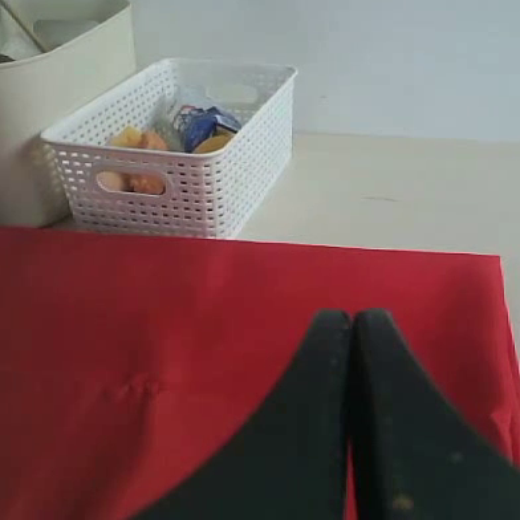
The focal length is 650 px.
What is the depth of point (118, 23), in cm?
61.7
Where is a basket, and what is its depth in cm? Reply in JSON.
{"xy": [215, 189], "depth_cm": 48.2}
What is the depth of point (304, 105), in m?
0.710
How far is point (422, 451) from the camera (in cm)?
7.3
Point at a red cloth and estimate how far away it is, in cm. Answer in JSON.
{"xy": [94, 361], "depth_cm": 39.0}
